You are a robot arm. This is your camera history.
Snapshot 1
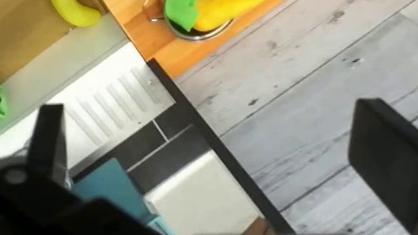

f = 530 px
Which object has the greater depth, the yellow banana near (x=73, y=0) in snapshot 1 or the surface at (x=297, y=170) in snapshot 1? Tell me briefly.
I'd go with the yellow banana near (x=73, y=0) in snapshot 1.

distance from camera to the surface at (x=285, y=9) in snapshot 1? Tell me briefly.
68.7 centimeters from the camera.

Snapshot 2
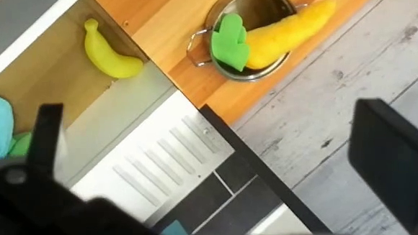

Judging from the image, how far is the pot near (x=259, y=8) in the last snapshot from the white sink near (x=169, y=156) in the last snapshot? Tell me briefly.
approx 19.9 centimeters

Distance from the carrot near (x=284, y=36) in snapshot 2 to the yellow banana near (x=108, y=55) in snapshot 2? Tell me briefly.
It comes to 20.4 centimeters.

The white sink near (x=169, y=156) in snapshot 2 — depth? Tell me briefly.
Estimated at 63.0 centimeters.

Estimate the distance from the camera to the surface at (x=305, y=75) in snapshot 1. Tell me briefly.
I'd estimate 60.2 centimeters.

